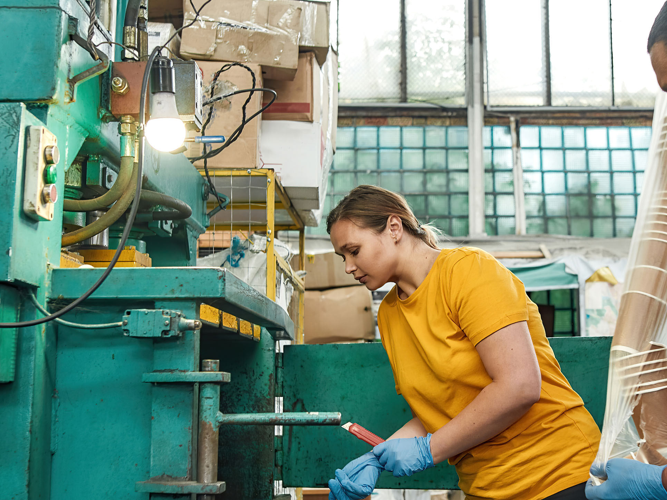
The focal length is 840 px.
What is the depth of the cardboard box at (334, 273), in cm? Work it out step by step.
Edges: (304, 282), (359, 282)
Actual size ≈ 34.3 cm
Size in the image = 359 − 304 = 55 px
Depth = focal length × actual size / size in the image = 840 × 34.3 / 55 = 523.9 cm
